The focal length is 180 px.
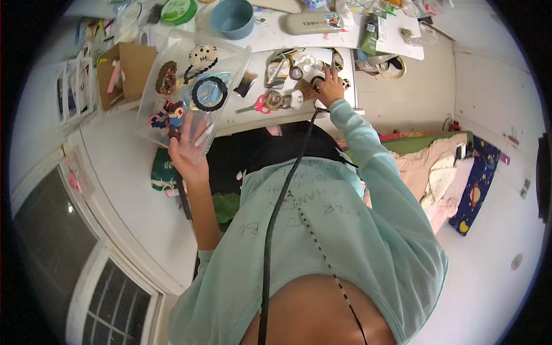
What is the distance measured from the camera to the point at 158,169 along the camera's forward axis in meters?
0.84

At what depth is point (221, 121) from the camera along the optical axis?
0.53 meters

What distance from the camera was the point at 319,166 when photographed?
403 mm

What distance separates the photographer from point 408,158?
898mm

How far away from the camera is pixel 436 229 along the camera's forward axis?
1194mm

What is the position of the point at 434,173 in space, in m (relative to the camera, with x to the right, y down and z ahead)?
(1.184, -0.029, 0.956)

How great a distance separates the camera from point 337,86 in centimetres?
41.1

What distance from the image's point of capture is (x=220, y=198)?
33.32 inches

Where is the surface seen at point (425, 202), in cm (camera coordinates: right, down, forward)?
(124.2, 21.6, 111.1)

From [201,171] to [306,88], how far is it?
15.45 inches

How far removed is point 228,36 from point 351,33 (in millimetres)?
350

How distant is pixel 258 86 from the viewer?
48.5 centimetres

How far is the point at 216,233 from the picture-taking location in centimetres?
35.8

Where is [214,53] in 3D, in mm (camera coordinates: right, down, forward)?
(-111, -209, 228)
